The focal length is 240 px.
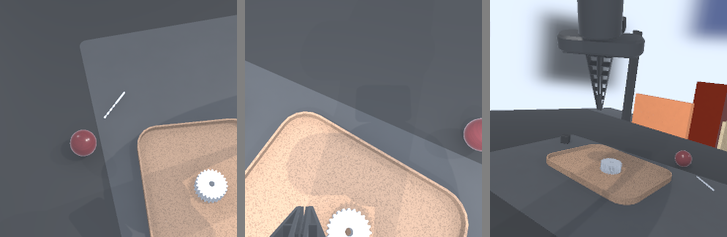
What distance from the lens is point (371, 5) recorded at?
40.3 centimetres

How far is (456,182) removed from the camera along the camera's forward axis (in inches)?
11.83

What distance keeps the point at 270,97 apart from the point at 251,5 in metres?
0.173

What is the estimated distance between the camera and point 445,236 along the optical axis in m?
0.270

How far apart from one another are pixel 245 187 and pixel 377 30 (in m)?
0.294

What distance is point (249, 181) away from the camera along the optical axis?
25.2 centimetres

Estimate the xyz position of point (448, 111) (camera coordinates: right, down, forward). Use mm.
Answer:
(112, -9, 341)

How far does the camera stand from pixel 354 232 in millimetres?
236

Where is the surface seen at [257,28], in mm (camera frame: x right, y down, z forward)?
(-161, -137, 345)

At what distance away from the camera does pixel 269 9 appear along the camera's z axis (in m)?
0.364

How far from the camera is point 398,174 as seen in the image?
0.944 feet

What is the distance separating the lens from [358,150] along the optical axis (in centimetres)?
29.1

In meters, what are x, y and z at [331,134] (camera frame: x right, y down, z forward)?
(-0.040, 0.019, 0.293)

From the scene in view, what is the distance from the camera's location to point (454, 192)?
29.5 cm
